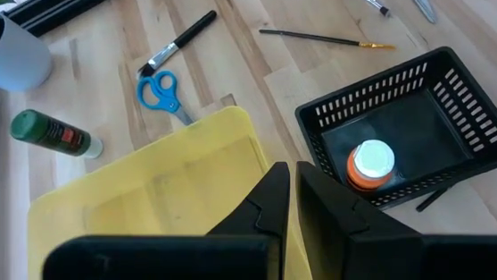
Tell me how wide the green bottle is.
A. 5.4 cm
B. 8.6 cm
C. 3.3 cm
C. 3.3 cm
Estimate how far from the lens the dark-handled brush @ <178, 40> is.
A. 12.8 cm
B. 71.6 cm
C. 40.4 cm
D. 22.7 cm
C. 40.4 cm
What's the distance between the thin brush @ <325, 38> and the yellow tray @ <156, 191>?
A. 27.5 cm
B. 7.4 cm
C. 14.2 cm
A. 27.5 cm
